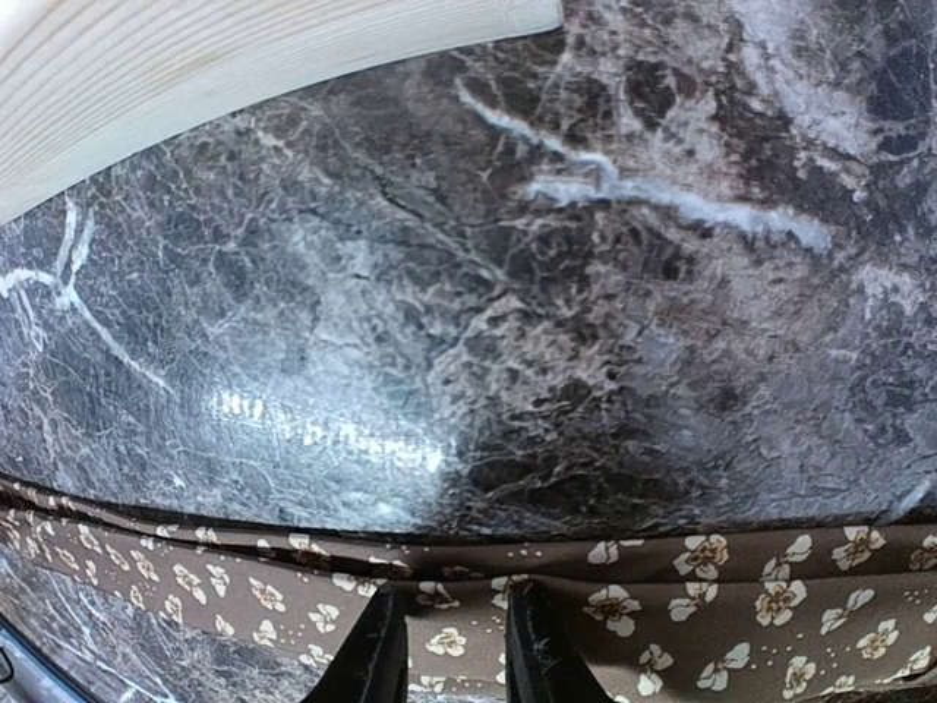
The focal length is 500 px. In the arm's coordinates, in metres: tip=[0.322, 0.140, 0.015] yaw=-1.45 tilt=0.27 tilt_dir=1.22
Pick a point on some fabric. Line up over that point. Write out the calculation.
Fabric: at (788, 614)
Spot straight below the gripper: (459, 599)
Gap right in the image ≈ 0.070 m
Gap up in the image ≈ 0.005 m (as if seen from straight overhead; perspective puts the point's pixel below the landing spot)
Image right, in the arm's axes = (cos(yaw), sin(yaw)) = (cos(-1.45), sin(-1.45)) = (0.121, -0.993)
Image up, in the arm's axes = (-sin(yaw), cos(yaw)) = (0.993, 0.121)
Move = gap right × image right + gap up × image up = 0.070 × (0.121, -0.993) + 0.005 × (0.993, 0.121) = (0.013, -0.069) m
New position = tip + move = (0.322, 0.140) + (0.013, -0.069) = (0.335, 0.071) m
Length of the move = √(0.013² + (-0.069)²) = 0.070 m
Lined up already (within 0.02 m)? 0.070 ≥ 0.02, so no
